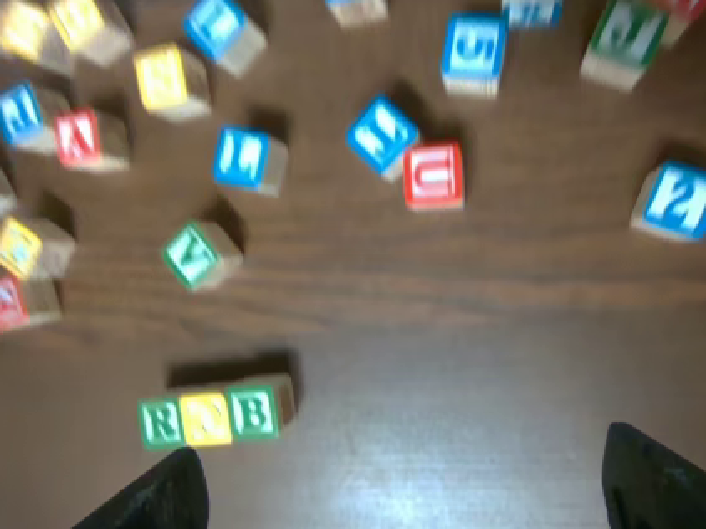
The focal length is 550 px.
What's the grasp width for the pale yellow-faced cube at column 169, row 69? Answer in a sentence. I'd put it at 4.0 centimetres.
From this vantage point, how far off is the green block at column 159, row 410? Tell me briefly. About 32.8 centimetres from the camera.
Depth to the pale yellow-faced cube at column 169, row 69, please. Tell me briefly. Maybe 31.6 centimetres.
